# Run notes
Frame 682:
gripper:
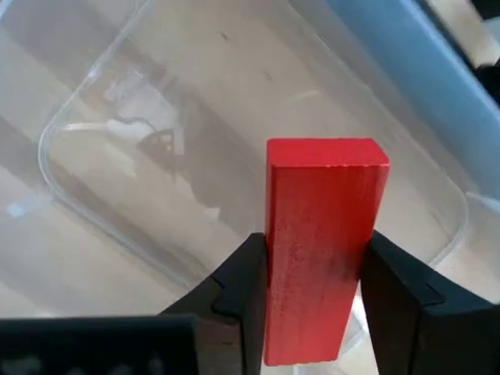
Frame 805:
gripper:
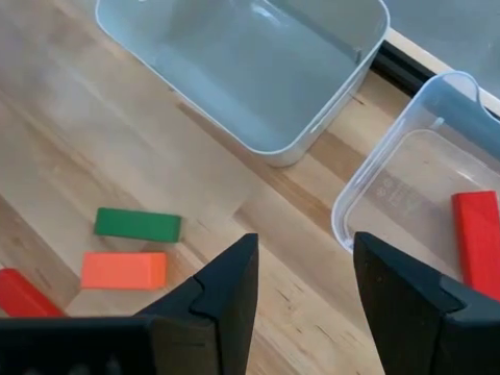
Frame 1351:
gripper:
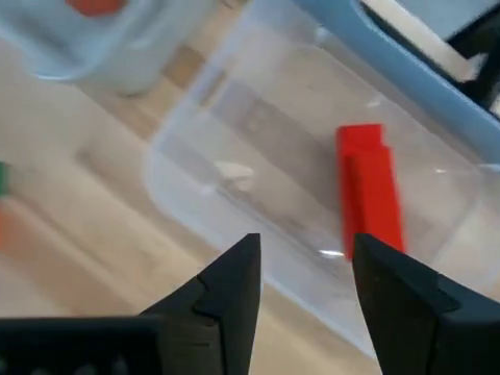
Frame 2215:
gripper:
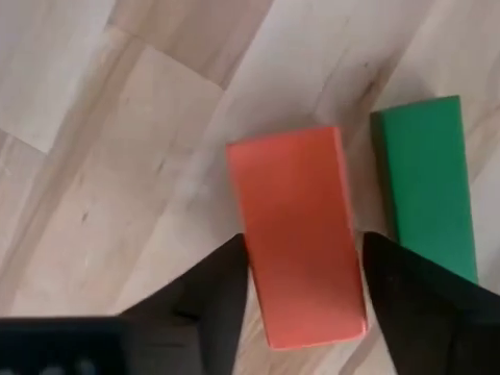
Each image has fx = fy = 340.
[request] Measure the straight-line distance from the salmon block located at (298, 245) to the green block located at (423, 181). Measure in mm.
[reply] 45 millimeters
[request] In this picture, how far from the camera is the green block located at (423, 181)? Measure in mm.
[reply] 99 millimeters
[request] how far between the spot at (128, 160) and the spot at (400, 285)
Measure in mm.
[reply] 96 millimeters
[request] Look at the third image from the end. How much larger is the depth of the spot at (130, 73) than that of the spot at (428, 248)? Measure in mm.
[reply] 81 millimeters
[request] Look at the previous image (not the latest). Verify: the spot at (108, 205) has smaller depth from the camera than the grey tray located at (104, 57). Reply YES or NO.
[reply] NO
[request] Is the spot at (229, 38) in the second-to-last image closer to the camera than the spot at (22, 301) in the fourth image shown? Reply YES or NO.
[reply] NO
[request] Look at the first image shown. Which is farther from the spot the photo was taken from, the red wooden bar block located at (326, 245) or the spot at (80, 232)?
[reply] the spot at (80, 232)
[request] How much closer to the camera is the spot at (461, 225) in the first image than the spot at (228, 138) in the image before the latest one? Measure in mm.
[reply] 79 millimeters
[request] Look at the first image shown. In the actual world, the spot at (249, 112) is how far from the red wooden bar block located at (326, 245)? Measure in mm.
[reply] 76 millimeters
